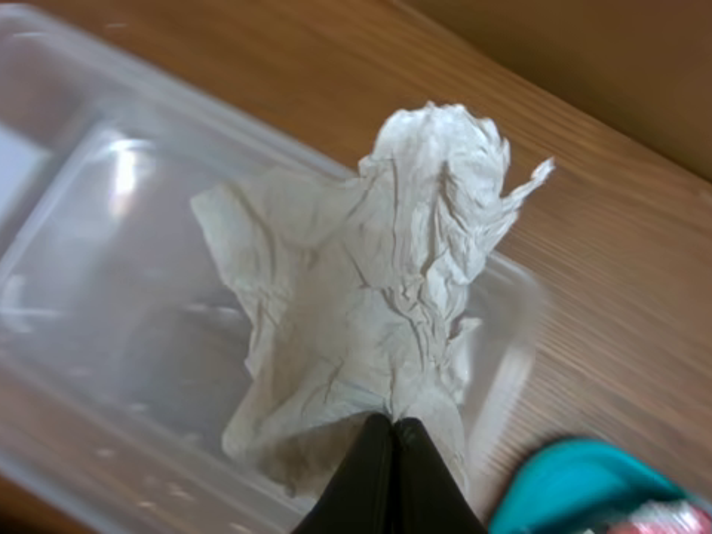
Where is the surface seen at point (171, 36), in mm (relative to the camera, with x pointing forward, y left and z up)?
(370, 137, 172)

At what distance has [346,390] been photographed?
0.367ft

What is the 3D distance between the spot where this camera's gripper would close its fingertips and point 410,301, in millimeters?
39

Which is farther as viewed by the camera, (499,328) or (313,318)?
(499,328)

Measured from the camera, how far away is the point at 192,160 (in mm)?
344

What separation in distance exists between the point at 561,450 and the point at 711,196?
206 millimetres

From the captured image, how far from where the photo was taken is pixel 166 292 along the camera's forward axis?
329 mm

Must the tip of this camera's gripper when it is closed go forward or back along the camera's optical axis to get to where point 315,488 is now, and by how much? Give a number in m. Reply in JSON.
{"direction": "forward", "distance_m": 0.019}

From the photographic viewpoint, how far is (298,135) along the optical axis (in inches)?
13.71

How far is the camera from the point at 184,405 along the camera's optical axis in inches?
12.38

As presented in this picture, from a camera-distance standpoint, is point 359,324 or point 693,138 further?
point 693,138

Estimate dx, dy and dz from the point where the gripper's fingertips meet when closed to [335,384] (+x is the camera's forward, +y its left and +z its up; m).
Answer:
(0.018, 0.011, 0.007)

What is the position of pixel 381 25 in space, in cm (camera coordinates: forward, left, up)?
(35.9, -2.0, 18.0)

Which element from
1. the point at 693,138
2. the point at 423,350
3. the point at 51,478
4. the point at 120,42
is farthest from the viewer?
the point at 120,42

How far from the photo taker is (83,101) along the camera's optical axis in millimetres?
339

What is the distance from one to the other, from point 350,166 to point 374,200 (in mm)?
214

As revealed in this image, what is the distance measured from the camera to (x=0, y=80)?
0.28 meters

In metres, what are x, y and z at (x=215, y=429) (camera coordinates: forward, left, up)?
(0.310, 0.088, -0.102)

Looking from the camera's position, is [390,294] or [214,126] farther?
[214,126]

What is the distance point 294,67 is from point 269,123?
0.05 metres

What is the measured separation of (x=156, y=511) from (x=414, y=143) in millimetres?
290

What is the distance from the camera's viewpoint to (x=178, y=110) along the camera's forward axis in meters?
0.35

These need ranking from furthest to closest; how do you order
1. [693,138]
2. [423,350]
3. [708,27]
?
[693,138] > [708,27] > [423,350]

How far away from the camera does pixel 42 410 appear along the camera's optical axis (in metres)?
0.33

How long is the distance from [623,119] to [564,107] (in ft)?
0.14

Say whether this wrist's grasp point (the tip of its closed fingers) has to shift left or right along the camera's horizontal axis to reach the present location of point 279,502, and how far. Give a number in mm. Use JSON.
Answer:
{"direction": "left", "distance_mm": 54}

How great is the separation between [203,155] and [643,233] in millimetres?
309
